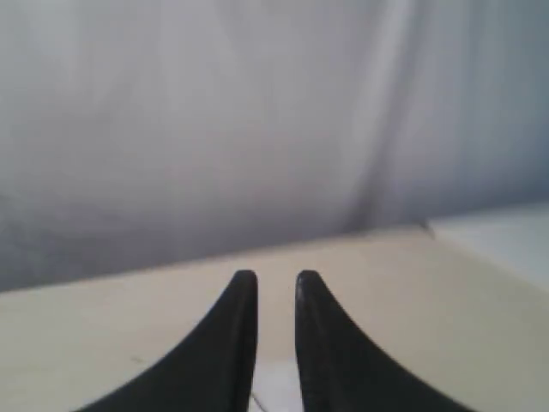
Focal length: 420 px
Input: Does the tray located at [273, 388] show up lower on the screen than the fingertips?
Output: Yes.
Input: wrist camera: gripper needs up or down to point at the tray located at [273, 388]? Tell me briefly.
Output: Down, in the camera frame.
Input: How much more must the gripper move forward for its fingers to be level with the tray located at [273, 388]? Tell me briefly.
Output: About 27.9 centimeters along the axis.
